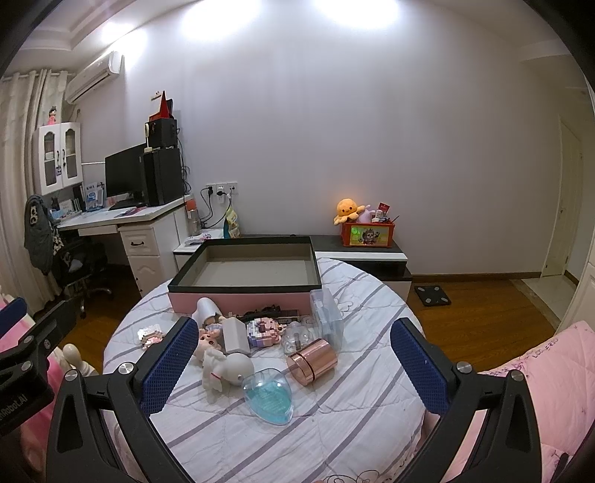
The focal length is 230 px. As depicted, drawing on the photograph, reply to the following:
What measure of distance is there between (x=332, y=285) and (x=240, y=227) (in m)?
1.315

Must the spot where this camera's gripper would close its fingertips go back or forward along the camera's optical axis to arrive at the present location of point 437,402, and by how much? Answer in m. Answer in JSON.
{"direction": "back", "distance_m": 0.073}

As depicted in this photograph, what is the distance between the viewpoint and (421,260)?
5.419 ft

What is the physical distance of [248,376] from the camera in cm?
25.5

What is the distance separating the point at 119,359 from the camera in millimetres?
265

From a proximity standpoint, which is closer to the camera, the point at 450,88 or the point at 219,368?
the point at 219,368

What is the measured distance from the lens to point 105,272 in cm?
152.3

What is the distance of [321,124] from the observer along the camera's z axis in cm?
132.7

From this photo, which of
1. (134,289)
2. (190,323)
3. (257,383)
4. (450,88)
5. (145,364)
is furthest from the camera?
(134,289)

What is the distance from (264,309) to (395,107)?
5.183ft

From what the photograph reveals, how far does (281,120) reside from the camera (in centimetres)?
133.6

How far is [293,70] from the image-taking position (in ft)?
3.844

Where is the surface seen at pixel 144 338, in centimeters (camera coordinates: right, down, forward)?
(-24.0, 13.5, 29.7)

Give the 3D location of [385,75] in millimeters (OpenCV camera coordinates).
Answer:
(635, -1242, 1124)

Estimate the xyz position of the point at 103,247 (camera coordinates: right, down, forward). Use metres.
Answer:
(-1.693, -0.068, 1.537)

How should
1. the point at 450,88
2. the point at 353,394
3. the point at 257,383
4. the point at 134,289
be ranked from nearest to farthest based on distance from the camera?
the point at 353,394 → the point at 257,383 → the point at 450,88 → the point at 134,289

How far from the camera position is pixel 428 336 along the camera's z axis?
3.835ft

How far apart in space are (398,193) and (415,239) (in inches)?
15.73

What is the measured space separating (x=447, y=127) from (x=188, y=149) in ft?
6.360

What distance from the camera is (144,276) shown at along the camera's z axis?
4.202 feet

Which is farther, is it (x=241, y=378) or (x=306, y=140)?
(x=306, y=140)

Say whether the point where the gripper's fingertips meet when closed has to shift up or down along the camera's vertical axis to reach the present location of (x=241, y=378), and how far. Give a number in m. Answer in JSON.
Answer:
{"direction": "down", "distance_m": 0.113}

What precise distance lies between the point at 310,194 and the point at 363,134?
0.563 meters

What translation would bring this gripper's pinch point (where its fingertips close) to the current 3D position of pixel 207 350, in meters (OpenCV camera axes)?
(-0.107, 0.082, 0.125)

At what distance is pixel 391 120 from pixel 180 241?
168.1cm

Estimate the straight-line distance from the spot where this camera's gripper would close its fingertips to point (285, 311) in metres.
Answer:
0.263

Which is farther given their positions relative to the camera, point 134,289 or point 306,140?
point 134,289
